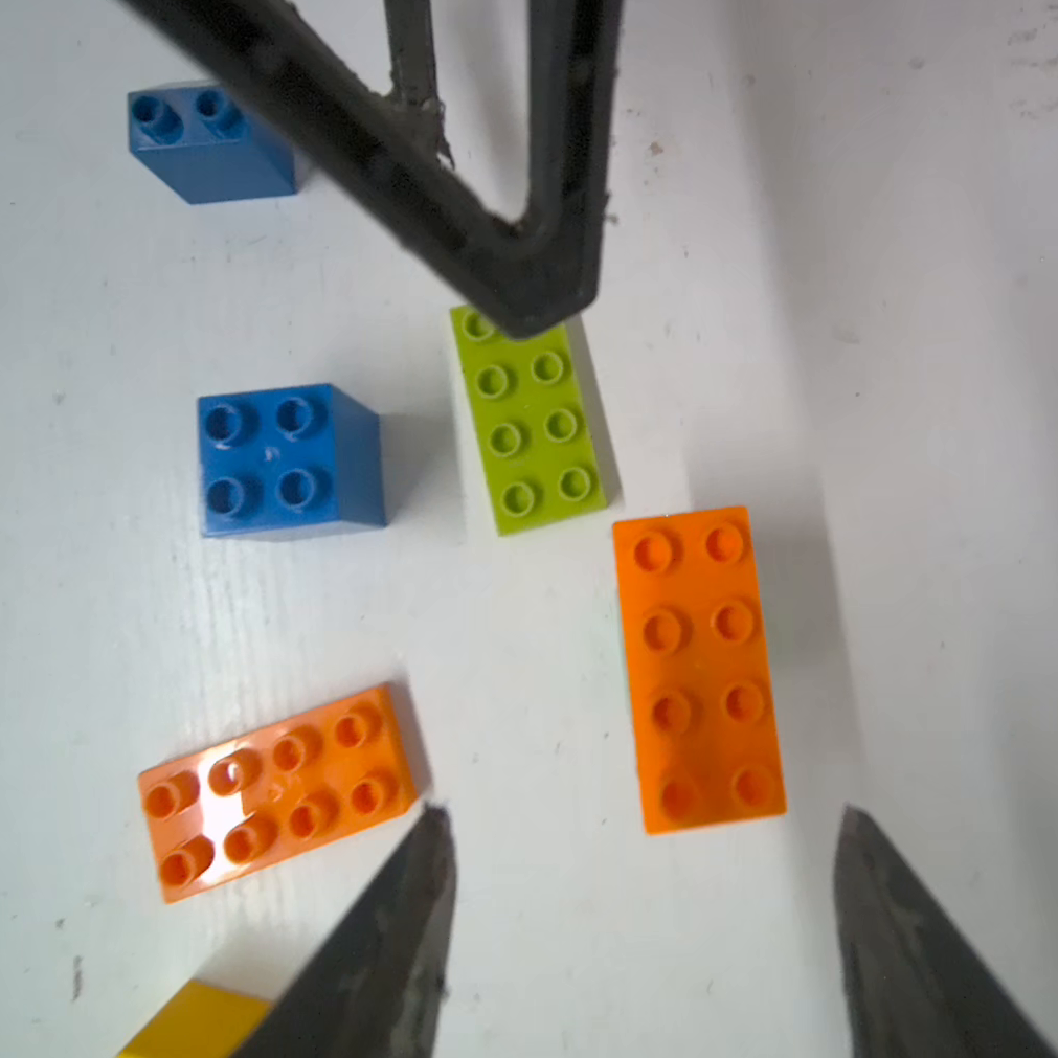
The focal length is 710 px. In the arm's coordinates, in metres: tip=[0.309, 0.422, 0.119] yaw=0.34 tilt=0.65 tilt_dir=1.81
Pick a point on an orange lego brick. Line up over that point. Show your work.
Orange lego brick: pixel (699, 675)
Spot straight below the gripper: (602, 716)
Error right in the picture: about 0.019 m
Error up in the picture: about 0.015 m
Picture right, in the arm's axes = (cos(yaw), sin(yaw)) = (cos(0.34), sin(0.34)) = (0.943, 0.333)
Picture up, in the arm's axes = (-sin(yaw), cos(yaw)) = (-0.333, 0.943)
Move = error right * picture right + error up * picture up = 0.019 * (0.943, 0.333) + 0.015 * (-0.333, 0.943) = (0.013, 0.020) m
Goal = tip + move = (0.309, 0.422) + (0.013, 0.020) = (0.322, 0.442) m
Length of the move = sqrt(0.013^2 + 0.020^2) = 0.024 m
Lined up before the move (within 0.02 m)? 0.024 >= 0.02, so no
